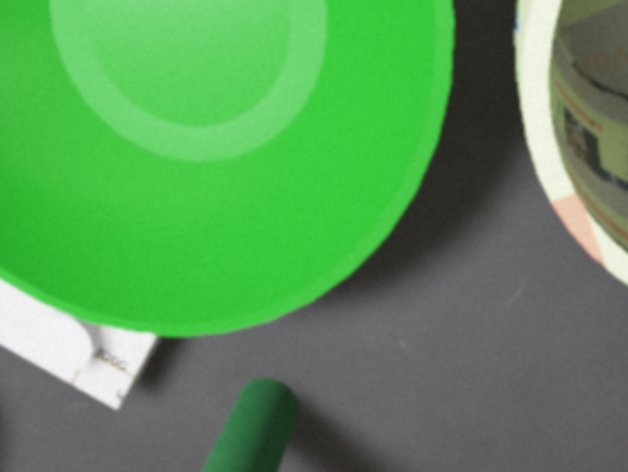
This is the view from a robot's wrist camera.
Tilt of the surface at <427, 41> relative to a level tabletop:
69 deg
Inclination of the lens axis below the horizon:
66 deg
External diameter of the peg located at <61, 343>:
17 millimeters
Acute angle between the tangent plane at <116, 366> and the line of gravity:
90 deg
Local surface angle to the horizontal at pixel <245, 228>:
52 deg
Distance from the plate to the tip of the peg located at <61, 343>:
6 millimeters
